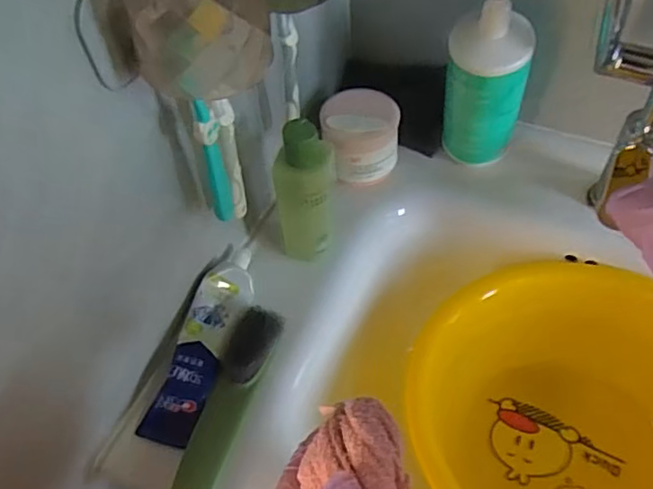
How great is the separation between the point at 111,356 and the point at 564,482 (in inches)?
15.31

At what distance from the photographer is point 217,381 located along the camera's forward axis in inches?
17.85

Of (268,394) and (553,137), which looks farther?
(553,137)

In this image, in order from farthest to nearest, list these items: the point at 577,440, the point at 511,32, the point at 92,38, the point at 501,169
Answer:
the point at 501,169 → the point at 577,440 → the point at 511,32 → the point at 92,38

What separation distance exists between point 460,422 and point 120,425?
30.0 centimetres

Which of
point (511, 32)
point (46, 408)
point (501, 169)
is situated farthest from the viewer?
point (501, 169)

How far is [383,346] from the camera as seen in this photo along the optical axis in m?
0.567

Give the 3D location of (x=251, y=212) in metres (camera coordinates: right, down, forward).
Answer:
(-0.072, -0.031, 0.564)

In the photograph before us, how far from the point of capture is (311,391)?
0.530 metres

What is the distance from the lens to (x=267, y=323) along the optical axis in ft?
1.559

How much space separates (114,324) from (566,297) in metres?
0.414

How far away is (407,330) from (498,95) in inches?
9.22

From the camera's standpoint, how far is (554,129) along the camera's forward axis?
0.600 metres

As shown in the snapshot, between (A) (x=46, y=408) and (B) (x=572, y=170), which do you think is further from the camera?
(B) (x=572, y=170)

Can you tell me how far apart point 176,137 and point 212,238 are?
4.79 inches

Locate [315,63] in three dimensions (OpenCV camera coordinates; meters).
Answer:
(-0.011, -0.177, 0.574)

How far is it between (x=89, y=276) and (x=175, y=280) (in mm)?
102

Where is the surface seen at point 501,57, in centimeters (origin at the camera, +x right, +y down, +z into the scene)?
(14.1, -15.1, 47.4)

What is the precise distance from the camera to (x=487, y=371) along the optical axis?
1.899 ft

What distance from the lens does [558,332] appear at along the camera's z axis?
0.575 m

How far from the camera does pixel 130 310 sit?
16.83 inches

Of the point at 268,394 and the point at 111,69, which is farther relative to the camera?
the point at 268,394

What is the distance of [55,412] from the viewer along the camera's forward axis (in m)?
0.383
